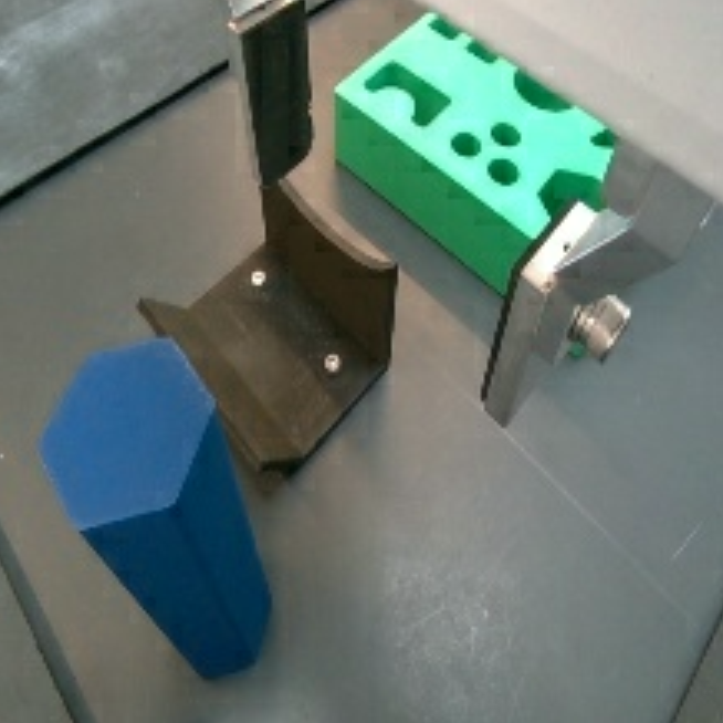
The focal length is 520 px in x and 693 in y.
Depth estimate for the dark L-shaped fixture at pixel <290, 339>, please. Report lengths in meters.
0.343
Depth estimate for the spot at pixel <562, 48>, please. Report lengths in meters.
0.074
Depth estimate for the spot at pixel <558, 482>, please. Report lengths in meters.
0.309
